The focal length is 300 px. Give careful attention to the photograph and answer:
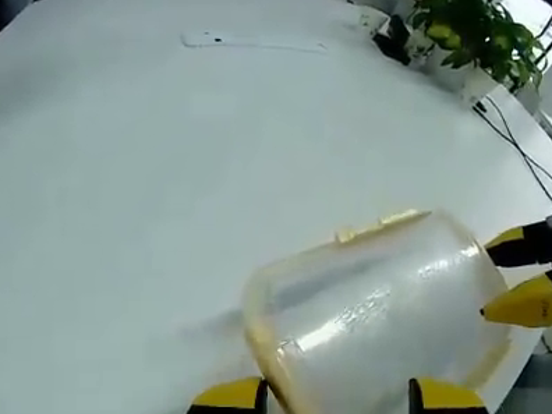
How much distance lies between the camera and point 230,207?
227 mm

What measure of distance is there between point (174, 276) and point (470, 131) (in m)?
0.606

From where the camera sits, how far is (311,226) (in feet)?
0.777

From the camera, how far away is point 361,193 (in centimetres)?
27.9

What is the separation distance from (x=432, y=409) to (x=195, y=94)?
1.092ft

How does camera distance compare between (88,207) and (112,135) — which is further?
(112,135)

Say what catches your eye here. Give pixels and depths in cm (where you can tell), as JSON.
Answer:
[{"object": "potted plant", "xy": [477, 32], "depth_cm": 47.2}, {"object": "white table", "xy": [108, 179], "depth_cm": 21.2}, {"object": "clear plastic food container", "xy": [379, 332]}, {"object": "yellow latch", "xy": [379, 227]}]

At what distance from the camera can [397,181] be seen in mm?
309

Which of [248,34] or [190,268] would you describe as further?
[248,34]

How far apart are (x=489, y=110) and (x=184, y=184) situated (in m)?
0.916

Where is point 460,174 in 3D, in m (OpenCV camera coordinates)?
(0.269, -0.056, 0.375)

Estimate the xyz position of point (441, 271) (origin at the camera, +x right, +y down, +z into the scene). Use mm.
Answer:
(97, 37, 151)

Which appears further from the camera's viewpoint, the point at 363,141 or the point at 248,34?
the point at 248,34

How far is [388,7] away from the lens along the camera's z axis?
1.178 m

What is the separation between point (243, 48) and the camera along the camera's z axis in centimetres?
40.5

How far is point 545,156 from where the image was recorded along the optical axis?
755 millimetres

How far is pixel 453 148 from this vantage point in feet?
1.382

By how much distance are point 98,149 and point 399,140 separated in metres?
0.355
